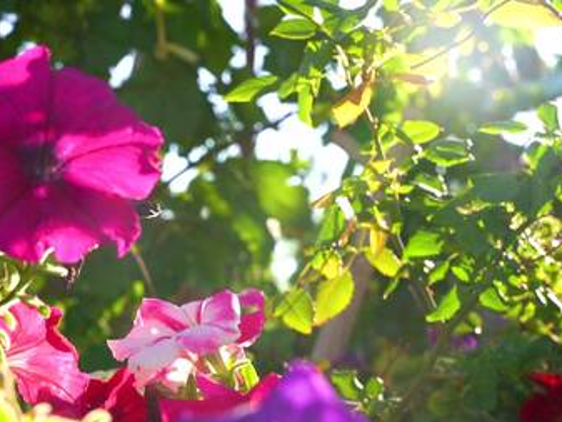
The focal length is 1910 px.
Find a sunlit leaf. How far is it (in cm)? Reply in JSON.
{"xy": [332, 297], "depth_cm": 103.1}
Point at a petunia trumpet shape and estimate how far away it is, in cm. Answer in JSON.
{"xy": [42, 162], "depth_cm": 64.9}
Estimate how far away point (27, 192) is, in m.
0.651
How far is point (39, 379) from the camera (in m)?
0.712
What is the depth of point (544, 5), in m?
0.896
